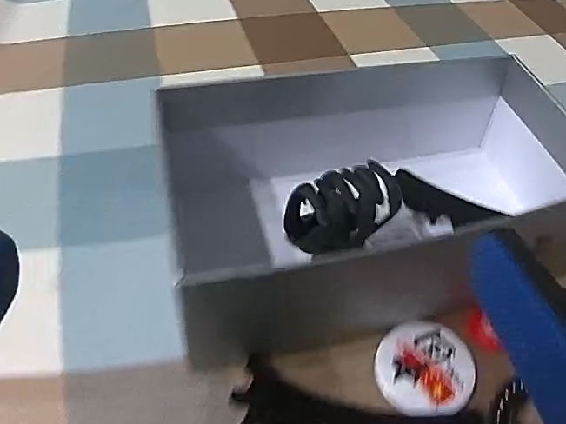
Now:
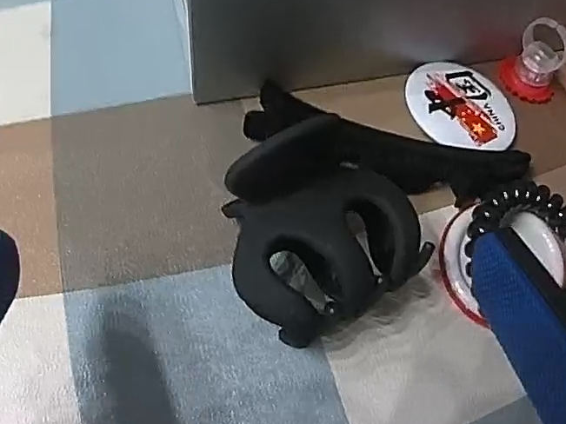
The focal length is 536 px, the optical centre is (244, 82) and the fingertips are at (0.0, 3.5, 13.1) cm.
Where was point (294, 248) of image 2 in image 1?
out of view
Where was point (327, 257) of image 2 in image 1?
out of view
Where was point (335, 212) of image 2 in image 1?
out of view
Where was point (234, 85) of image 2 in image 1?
[223, 352]
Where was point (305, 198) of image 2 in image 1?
out of view
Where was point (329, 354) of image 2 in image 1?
out of view
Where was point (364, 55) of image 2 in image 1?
[342, 328]
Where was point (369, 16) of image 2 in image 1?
[346, 301]
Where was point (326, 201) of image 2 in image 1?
out of view
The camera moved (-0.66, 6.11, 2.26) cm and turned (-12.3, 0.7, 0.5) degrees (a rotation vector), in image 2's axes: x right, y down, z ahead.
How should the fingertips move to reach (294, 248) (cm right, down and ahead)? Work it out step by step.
In image 1: out of view, so can't triangulate
Depth: about 12.0 cm
Right of the camera = (x - centre x) * depth / focal length = (294 - 244) * 12.0 / 536 = 1.1 cm
Down from the camera = (y - centre y) * depth / focal length = (248 - 82) * 12.0 / 536 = 3.7 cm
Offset = (right, down, depth) - fingertips = (1.1, 3.7, 12.0) - (0.0, 3.5, 13.1) = (1.1, 0.2, -1.1) cm
If I closed now, would that point be between the fingertips? yes
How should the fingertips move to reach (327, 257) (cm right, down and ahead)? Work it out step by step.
In image 1: out of view, so can't triangulate
Depth: about 11.3 cm
Right of the camera: about 1.8 cm
Down from the camera: about 3.9 cm
Offset = (right, down, depth) - fingertips = (1.8, 3.9, 11.3) - (0.0, 3.5, 13.1) = (1.8, 0.4, -1.8) cm
If I closed now, would that point be between the fingertips? yes
